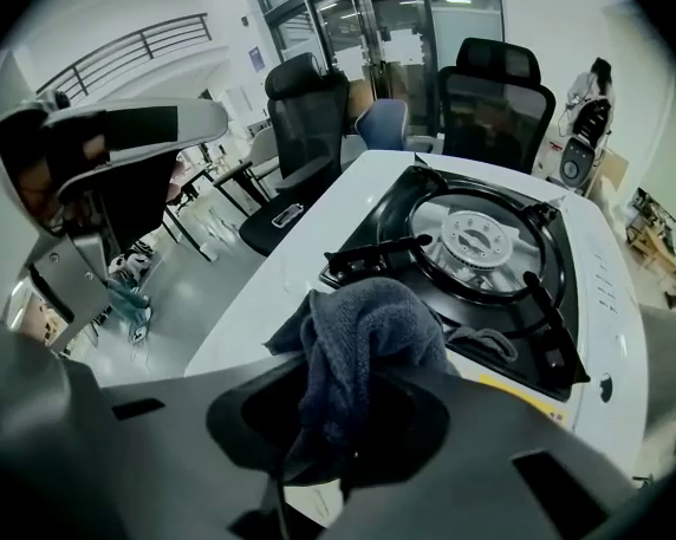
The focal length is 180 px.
Report the depth value at the bunched cloth located at (359, 334). Give it in m. Format: JSON
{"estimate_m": 0.082}
Tell me the distance between the camera and the spot at pixel (416, 377). Give it in m. Format: JSON
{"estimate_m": 0.071}
distance from camera to the spot at pixel (352, 267) in m? Format: JSON
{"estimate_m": 0.146}
For this image, determine the depth of the spot at pixel (281, 158). Give it in m. Format: JSON
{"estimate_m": 0.903}
From the camera's viewpoint, is the spot at pixel (422, 342) closer in than the spot at pixel (374, 151)? Format: JSON
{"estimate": true}
